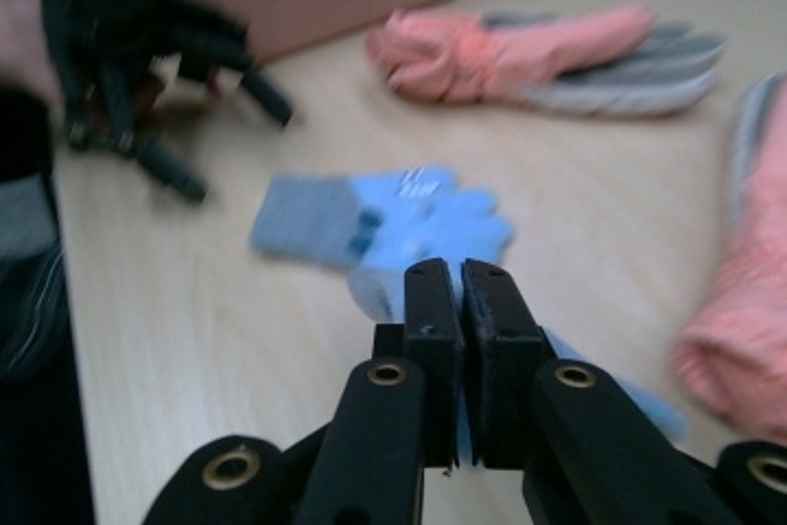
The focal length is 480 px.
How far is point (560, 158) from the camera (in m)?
0.287
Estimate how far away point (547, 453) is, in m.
0.068
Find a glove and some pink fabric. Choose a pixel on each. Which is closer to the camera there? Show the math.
Glove: at (611, 64), depth ≈ 29.7 cm
Pink fabric: at (772, 355), depth ≈ 15.8 cm
Compare the depths: 15.8 < 29.7
Closer to the camera: pink fabric
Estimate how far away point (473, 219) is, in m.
0.254
